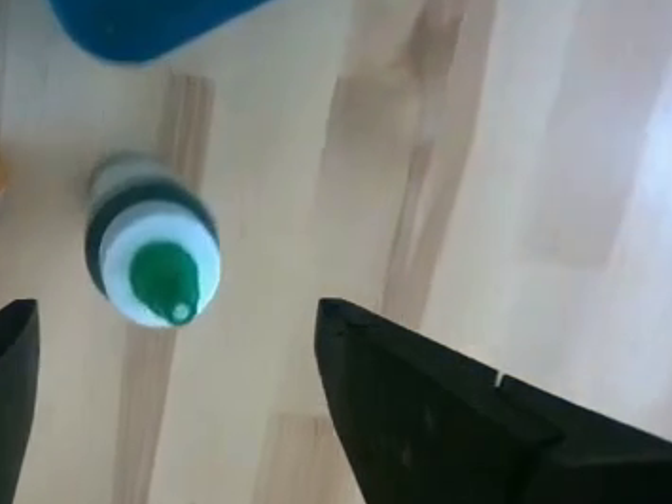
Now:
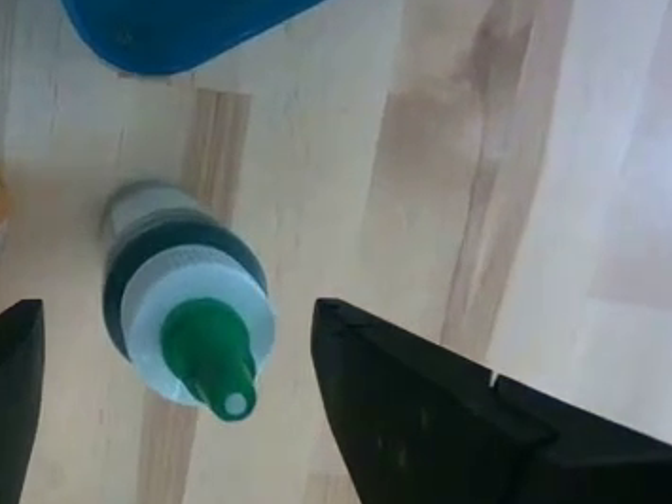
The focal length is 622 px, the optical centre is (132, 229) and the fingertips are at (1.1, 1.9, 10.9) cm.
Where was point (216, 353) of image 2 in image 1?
[171, 279]
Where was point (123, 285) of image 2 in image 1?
[102, 239]
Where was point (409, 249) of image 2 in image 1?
[355, 216]
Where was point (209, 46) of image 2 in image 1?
[179, 35]
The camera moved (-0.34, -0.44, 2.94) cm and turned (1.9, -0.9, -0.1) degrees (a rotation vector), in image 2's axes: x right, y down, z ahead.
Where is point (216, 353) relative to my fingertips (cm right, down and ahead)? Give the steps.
Match in image 1: (171, 279)
Lens distortion: small
With the camera's turn undone = (171, 279) rotated by (-1.9, 0.9, 0.1) degrees = (181, 300)
Shift in y = 300 - 353 = -53 px
Pixels from centre = 300 - 229 = 71 px
Depth = (focal length * move down - pixels from centre * move ahead) / shift = (622 * (-0.44) - 71 * 2.94) / (-53) = (-273.68 - 208.74) / (-53) = -482.42 / (-53) = 9.1 cm
Right of the camera = (x - centre x) * depth / focal length = (216 - 132) * 9.1 / 622 = 1.2 cm
Down from the camera = (y - centre y) * depth / focal length = (353 - 229) * 9.1 / 622 = 1.8 cm
Offset = (right, down, depth) - fingertips = (1.2, 1.8, 9.1) - (1.1, 1.9, 10.9) = (0.1, -0.1, -1.8) cm
Between the fingers? yes
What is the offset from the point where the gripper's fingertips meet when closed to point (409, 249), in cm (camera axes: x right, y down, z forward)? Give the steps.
Match in image 1: (355, 216)
Lens distortion: small
With the camera's turn undone = (355, 216) rotated by (-1.9, 0.9, 0.1) degrees = (366, 237)
Shift in x = 366 - 409 = -43 px
Pixels from centre = 366 - 132 = 234 px
Depth = (focal length * move right - pixels from centre * move ahead) / shift = (622 * (-0.34) - 234 * 2.94) / (-43) = (-211.48 - 687.96) / (-43) = -899.44 / (-43) = 20.9 cm
Right of the camera = (x - centre x) * depth / focal length = (409 - 132) * 20.9 / 622 = 9.3 cm
Down from the camera = (y - centre y) * depth / focal length = (249 - 229) * 20.9 / 622 = 0.7 cm
Offset = (right, down, depth) - fingertips = (9.3, 0.7, 20.9) - (1.1, 1.9, 10.9) = (8.2, -1.2, 10.0) cm
Between the fingers? no
